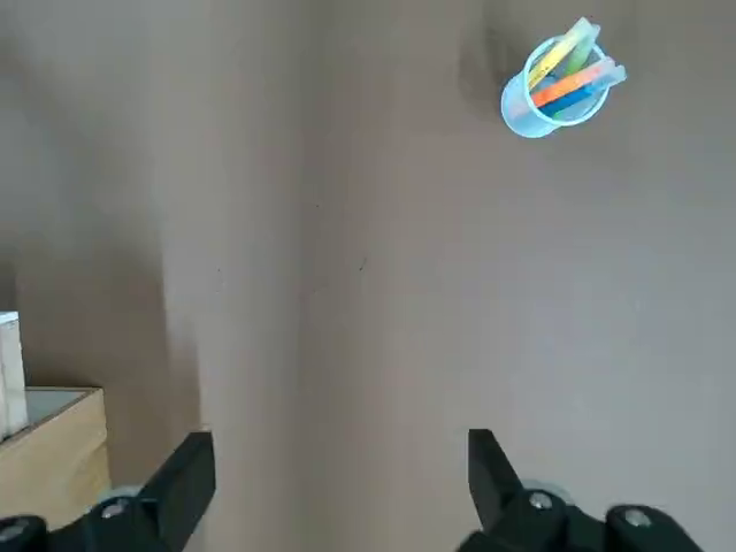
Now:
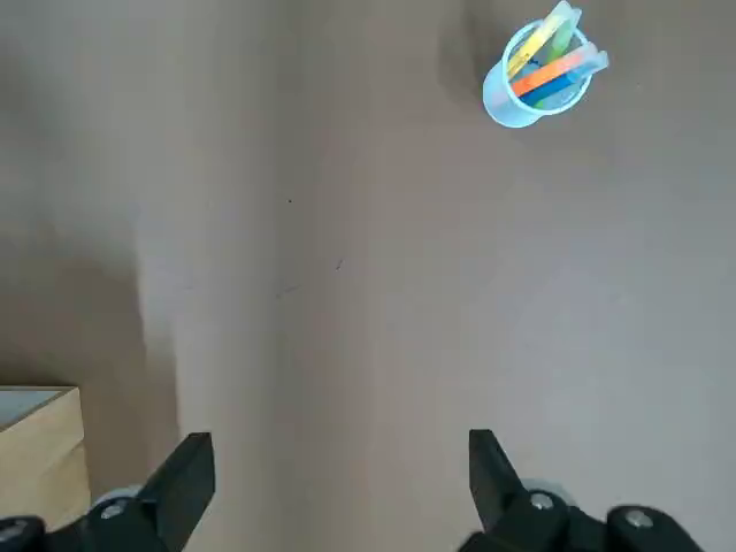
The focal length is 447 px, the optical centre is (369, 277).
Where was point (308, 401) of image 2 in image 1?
[328, 403]
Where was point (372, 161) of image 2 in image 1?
[393, 168]
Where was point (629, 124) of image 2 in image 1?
[642, 134]
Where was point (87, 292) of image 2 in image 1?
[113, 294]
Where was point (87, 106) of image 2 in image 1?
[118, 114]
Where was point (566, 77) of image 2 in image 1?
[584, 90]
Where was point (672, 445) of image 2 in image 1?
[684, 447]
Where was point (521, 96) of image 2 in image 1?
[540, 107]
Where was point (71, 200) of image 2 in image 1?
[100, 205]
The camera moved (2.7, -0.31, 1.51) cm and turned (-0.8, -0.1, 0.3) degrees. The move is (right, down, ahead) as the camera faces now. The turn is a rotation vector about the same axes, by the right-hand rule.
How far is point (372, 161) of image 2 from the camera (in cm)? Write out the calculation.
Same point in image 1: (393, 168)
Lens distortion: small
Without the rotation = (393, 168) rotated by (0.8, 0.1, -0.3) degrees = (393, 161)
Parallax in x = 393 - 372 = 21 px
Pixels from centre = 393 - 369 = 24 px
Depth = (focal length * move right - pixels from centre * move ahead) / parallax = (447 * 2.7 - 24 * 1.51) / 21 = (1206.9 - 36.24) / 21 = 1170.66 / 21 = 55.7 cm
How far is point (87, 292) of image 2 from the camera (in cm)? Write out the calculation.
Same point in image 1: (113, 294)
Lens distortion: small
Without the rotation = (113, 294) rotated by (0.8, 0.1, -0.3) degrees = (114, 289)
Parallax in x = 114 - 87 = 27 px
Pixels from centre = 114 - 369 = -255 px
Depth = (focal length * move right - pixels from centre * move ahead) / parallax = (447 * 2.7 - (-255) * 1.51) / 27 = (1206.9 - (-385.05)) / 27 = 1591.95 / 27 = 59.0 cm
